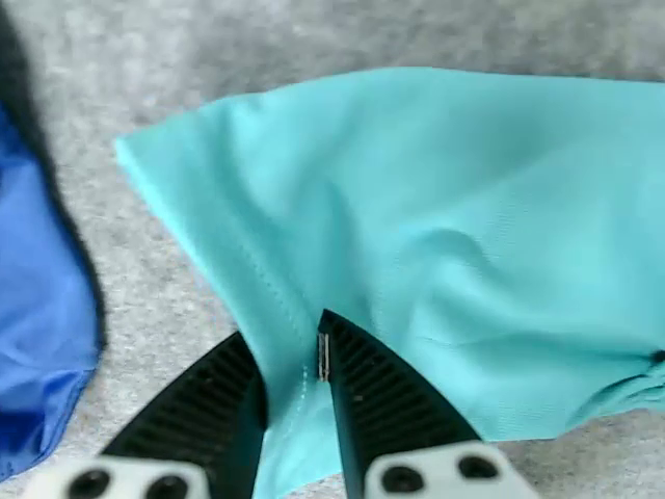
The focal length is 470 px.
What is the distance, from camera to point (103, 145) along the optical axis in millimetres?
132

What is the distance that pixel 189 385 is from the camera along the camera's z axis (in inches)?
3.80

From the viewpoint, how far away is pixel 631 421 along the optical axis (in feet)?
0.714

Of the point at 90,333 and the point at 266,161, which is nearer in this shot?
the point at 266,161

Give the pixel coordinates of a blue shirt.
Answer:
(42, 313)

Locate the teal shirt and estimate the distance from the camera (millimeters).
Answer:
(436, 230), 136 millimeters

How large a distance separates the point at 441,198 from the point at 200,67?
0.073m

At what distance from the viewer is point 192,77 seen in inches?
4.87

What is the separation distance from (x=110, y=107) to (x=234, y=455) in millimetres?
94

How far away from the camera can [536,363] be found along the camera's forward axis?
6.52 inches

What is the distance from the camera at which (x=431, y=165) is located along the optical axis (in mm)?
125

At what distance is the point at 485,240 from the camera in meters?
0.138

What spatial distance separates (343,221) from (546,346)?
0.287ft

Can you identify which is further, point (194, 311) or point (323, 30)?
point (194, 311)

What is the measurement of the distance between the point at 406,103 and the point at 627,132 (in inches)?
2.36

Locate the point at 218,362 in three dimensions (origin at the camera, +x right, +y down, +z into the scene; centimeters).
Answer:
(-2.2, 2.6, 10.4)

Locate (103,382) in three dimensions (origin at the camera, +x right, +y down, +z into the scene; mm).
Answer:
(-84, 54, 185)

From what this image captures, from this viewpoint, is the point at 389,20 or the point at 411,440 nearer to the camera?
the point at 411,440

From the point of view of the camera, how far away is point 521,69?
126mm
